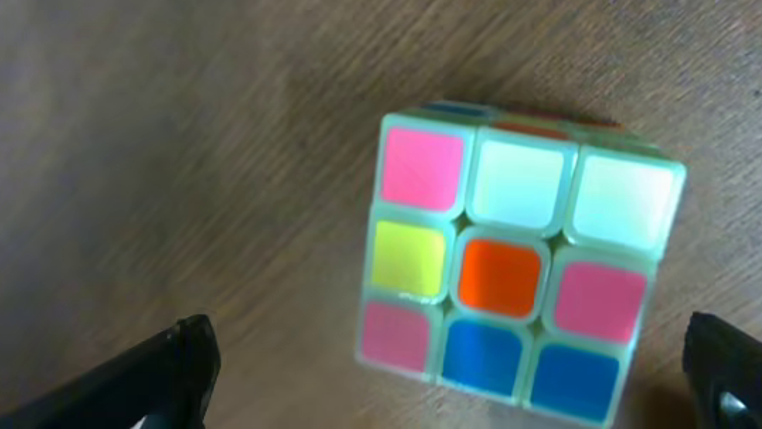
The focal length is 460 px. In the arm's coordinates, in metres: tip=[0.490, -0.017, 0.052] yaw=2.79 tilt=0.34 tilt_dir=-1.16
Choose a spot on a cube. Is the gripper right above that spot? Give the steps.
Cube: pixel (521, 279)
Where the gripper would land: (438, 340)
Offset right in the image ≈ 0.017 m
Offset up in the image ≈ 0.016 m
Image right, in the arm's axes = (cos(yaw), sin(yaw)) = (cos(2.79), sin(2.79)) = (-0.939, 0.344)
Image up, in the arm's axes = (-sin(yaw), cos(yaw)) = (-0.344, -0.939)
Move = offset right · image right + offset up · image up = 0.017 · (-0.939, 0.344) + 0.016 · (-0.344, -0.939) = (-0.021, -0.009) m
Target = tip + move = (0.490, -0.017) + (-0.021, -0.009) = (0.469, -0.026) m
Distance to move = √((-0.021)² + (-0.009)²) = 0.023 m
Lined up (within 0.02 m)? 0.023 ≥ 0.02, so no
